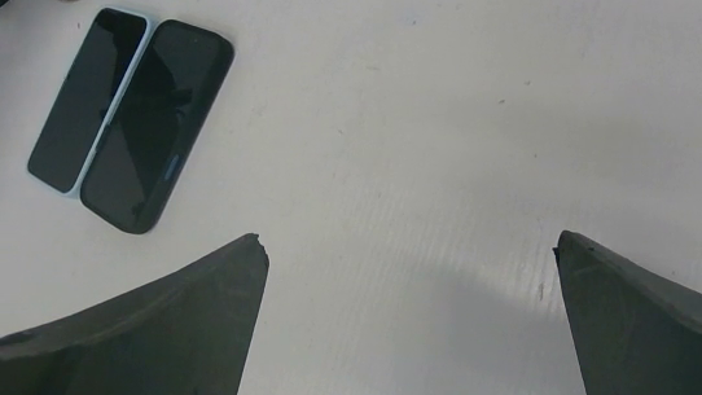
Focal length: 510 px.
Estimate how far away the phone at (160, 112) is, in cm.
35.5
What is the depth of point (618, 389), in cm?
10.5
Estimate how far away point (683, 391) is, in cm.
7.9
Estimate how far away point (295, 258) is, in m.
0.29
